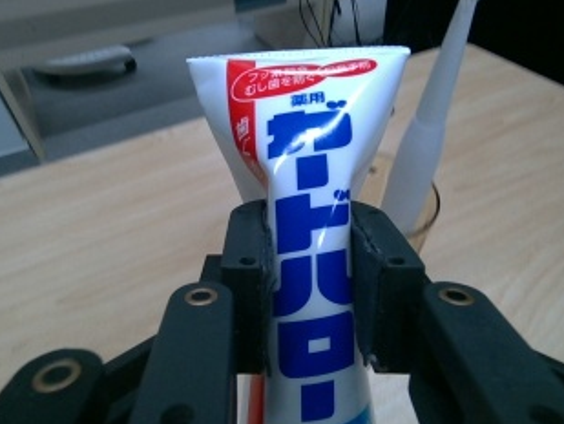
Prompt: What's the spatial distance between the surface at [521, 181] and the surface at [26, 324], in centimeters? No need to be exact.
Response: roughly 46 centimeters

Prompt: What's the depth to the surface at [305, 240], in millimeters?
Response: roughly 90 millimeters

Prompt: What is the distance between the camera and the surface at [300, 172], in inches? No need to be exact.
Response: roughly 4 inches

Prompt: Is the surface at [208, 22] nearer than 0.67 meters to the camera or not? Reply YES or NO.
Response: NO

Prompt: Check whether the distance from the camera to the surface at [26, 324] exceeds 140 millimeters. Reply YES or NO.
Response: YES

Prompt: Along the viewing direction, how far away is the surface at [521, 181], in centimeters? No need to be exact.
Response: roughly 40 centimeters

